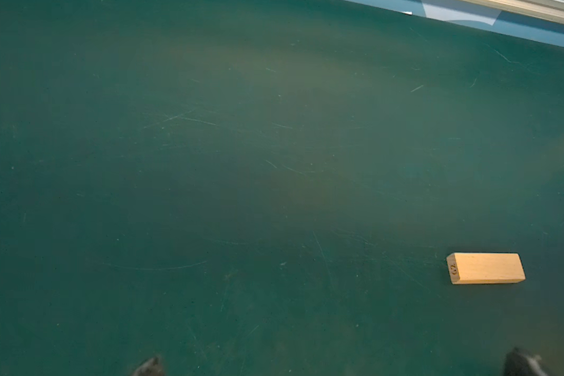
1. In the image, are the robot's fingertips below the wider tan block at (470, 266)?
Yes
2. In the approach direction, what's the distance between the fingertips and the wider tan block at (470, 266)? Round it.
Approx. 8 inches
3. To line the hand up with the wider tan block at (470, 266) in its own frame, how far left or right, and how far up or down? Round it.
5 inches right; 6 inches down
